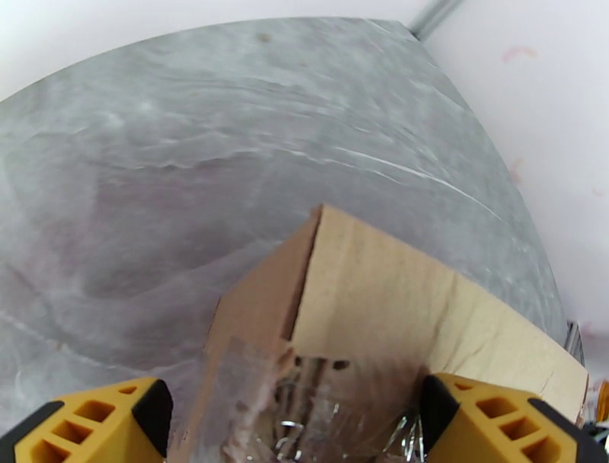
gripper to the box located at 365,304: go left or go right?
right

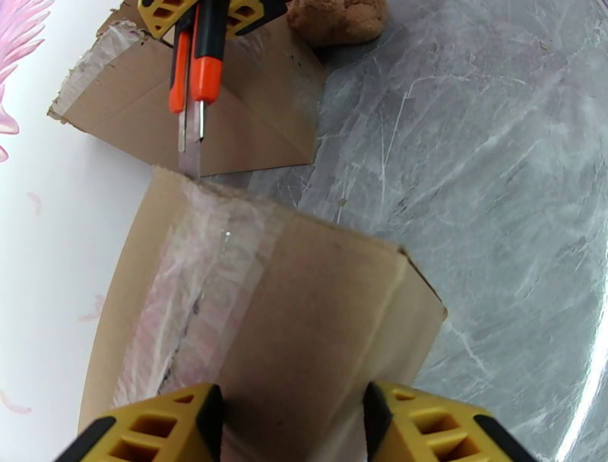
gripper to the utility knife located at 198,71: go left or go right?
left

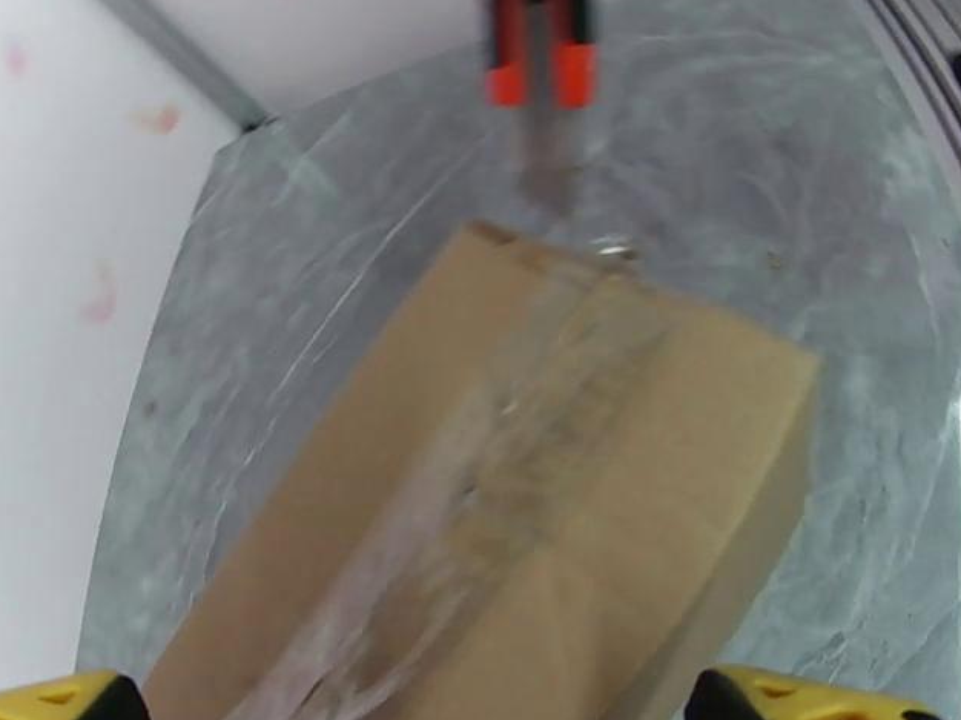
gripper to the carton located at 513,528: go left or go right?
right

